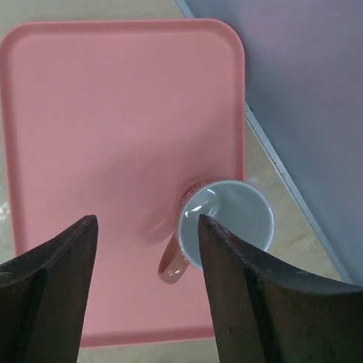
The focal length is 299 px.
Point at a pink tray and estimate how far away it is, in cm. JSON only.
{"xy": [91, 113], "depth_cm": 27.5}
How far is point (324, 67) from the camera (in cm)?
19.7
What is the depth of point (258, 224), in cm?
21.8
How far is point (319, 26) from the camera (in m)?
0.182
